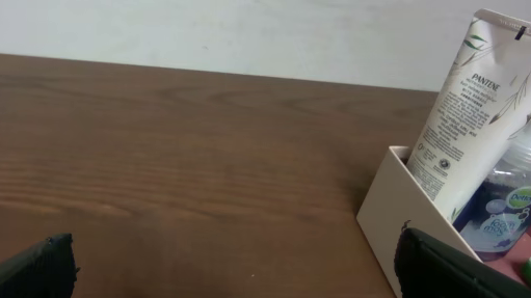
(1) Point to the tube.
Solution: (x=476, y=119)
